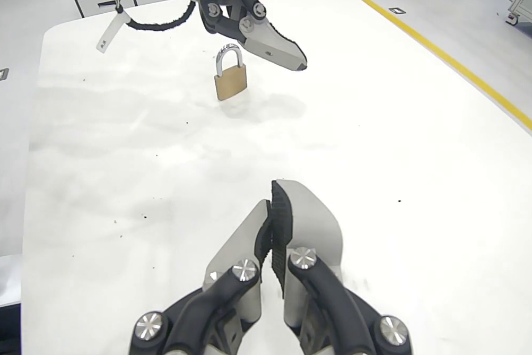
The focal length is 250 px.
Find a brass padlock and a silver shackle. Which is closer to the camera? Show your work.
Brass padlock: pixel (232, 81), depth ≈ 32.7 cm
Silver shackle: pixel (227, 48), depth ≈ 29.2 cm
Depths: 29.2 < 32.7
Closer: silver shackle
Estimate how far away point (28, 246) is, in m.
0.228
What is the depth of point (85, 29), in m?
0.474
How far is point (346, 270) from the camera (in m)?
0.217
